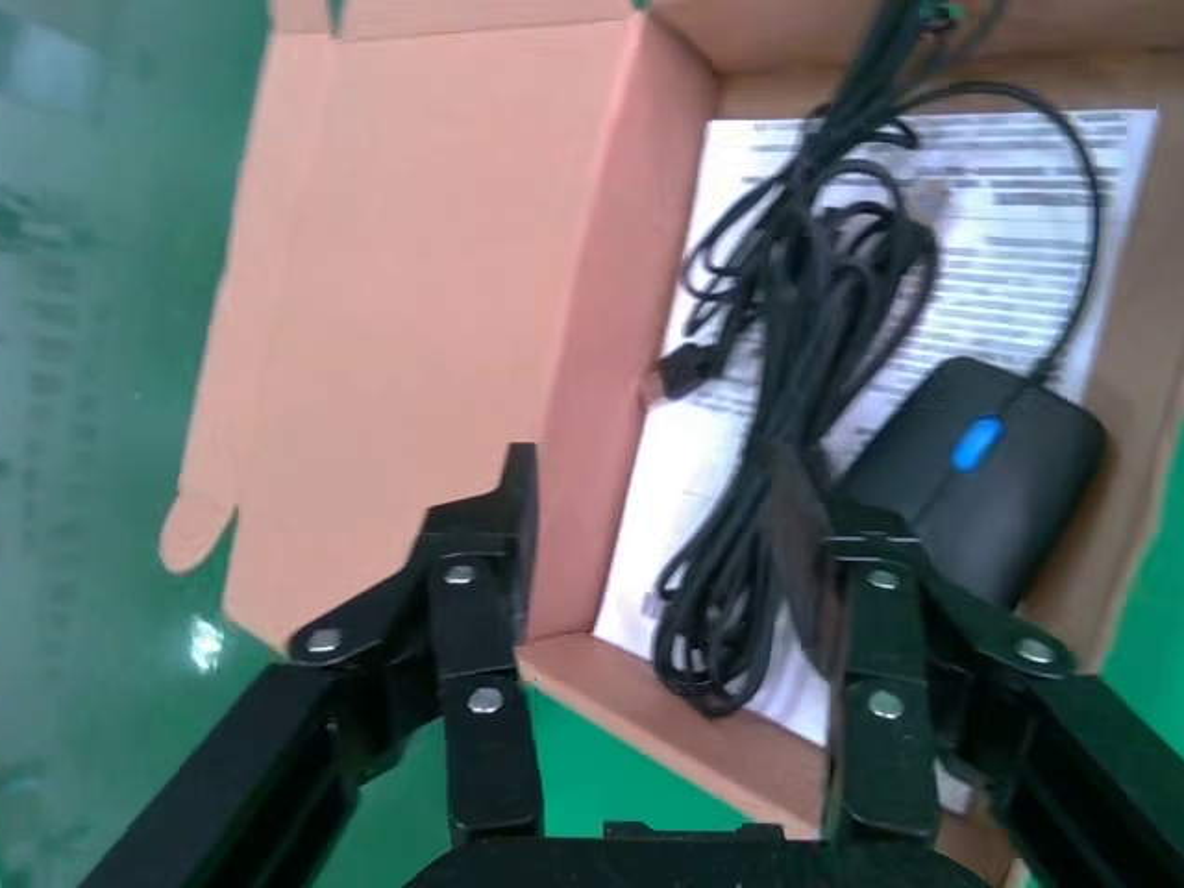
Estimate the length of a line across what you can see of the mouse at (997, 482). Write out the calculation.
True size ≈ 5.4 cm
Endpoints: (890, 418), (1066, 524)
Size in the image = √((1066 - 890)² + (524 - 418)²) = 205 px
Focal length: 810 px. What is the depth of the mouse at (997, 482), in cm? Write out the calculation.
Distance = focal length × true size / size in the image = 810 × 5.4 / 205 = 21.3 cm
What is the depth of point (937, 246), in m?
0.251
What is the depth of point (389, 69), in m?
0.344
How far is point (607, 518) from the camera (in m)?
0.318
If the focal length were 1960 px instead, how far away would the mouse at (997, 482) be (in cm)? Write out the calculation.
Distance = focal length × true size / size in the image = 1960 × 5.4 / 205 = 51.6 cm
